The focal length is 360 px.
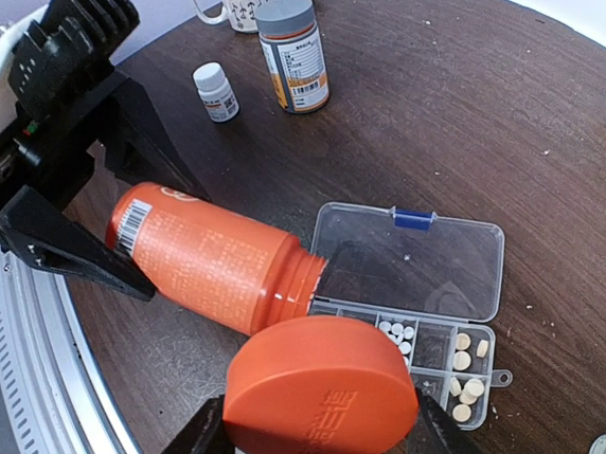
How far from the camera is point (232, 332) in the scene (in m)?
0.244

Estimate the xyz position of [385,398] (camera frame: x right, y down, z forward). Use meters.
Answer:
(0.019, 0.040, 0.076)

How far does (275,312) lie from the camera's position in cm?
14.7

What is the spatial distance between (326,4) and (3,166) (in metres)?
0.503

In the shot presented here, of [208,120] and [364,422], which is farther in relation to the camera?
[208,120]

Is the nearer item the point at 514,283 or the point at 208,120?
the point at 514,283

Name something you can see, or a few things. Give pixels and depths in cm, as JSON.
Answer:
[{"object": "orange cap", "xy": [320, 391], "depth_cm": 7.4}]

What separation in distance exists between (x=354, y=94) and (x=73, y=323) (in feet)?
1.147

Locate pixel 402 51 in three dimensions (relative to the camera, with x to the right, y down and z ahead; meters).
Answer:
(0.115, -0.206, 0.376)

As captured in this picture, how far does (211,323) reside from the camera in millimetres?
251

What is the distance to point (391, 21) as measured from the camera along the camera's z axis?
0.418 m

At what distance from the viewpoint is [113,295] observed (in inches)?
10.94

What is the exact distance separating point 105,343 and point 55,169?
17.4cm

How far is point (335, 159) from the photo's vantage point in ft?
1.009

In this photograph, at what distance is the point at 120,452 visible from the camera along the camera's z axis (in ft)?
0.679

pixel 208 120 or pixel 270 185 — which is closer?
pixel 270 185

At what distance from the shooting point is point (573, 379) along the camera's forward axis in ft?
0.580

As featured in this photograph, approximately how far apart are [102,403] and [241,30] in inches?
19.00
